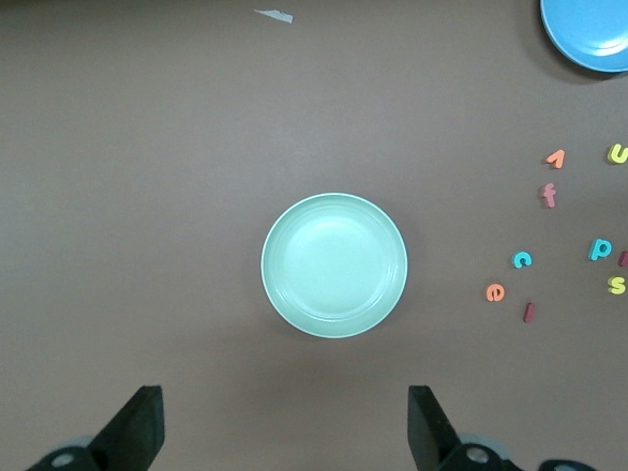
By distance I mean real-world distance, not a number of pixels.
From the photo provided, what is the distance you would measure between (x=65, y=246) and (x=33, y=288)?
0.250 ft

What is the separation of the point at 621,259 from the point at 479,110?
0.294m

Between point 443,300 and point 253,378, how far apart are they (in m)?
0.293

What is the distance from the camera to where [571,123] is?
0.579m

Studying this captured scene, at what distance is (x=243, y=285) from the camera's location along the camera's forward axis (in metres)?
0.585

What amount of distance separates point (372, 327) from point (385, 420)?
5.83 inches

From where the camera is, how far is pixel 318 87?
574mm

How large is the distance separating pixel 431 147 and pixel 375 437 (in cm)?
42.3

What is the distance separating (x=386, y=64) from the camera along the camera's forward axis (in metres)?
0.573

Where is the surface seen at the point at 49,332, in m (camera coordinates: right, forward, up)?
(-0.377, 0.585, -0.138)

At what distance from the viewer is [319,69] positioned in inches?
22.54

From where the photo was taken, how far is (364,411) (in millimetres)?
595

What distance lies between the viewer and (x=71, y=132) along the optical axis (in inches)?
22.55

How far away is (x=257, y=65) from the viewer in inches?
22.49

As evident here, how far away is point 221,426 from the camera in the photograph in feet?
1.949

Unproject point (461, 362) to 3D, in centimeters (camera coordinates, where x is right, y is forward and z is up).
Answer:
(21.2, 59.3, -18.2)

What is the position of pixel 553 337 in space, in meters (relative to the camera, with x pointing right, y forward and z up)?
(0.345, 0.593, -0.147)

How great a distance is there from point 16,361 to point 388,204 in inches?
22.64
